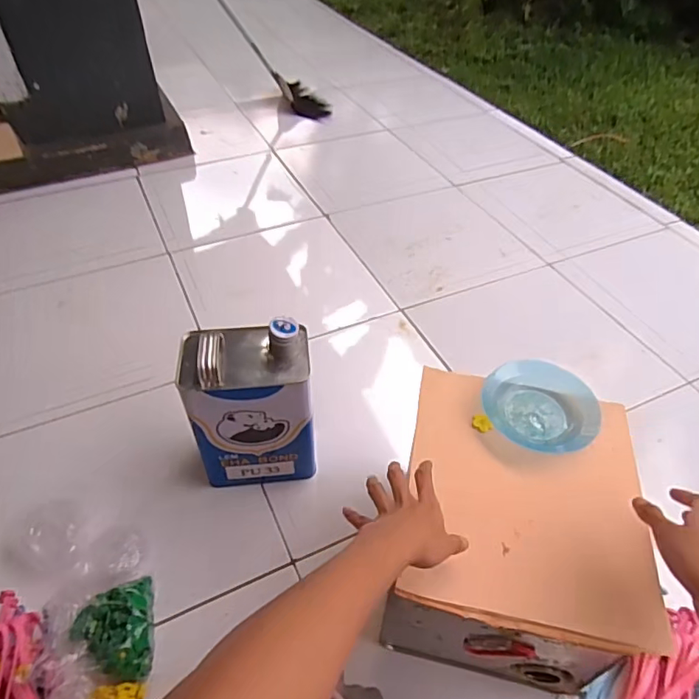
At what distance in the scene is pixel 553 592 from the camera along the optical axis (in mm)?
470

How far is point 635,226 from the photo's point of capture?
127.9 cm

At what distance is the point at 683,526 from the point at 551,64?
2.653 meters

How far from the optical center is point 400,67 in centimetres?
212.3

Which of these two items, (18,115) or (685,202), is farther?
(685,202)

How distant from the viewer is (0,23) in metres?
1.143

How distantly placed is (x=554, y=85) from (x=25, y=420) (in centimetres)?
246.6

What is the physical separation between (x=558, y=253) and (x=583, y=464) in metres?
0.763

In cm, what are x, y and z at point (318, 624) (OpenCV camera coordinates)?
(-1.6, 13.9, 26.3)

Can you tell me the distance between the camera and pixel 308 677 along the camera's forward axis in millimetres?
246

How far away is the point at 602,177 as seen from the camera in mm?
1463

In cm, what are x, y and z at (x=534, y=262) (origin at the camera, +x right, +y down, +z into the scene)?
(42.3, -19.8, 118.7)

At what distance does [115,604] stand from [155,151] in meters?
1.173

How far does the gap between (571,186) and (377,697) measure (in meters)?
1.288

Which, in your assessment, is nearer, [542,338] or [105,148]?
[542,338]

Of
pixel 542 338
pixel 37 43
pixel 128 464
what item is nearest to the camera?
pixel 128 464

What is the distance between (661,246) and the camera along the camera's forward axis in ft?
4.163

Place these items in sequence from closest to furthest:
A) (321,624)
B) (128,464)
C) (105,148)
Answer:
(321,624) < (128,464) < (105,148)

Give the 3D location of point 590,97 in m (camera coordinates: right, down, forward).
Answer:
(1.048, -1.092, 2.259)

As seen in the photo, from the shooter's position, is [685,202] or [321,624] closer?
[321,624]

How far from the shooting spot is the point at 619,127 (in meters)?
2.081

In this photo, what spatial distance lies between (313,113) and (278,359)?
4.198 ft

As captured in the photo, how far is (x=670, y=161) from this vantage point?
1.919 meters
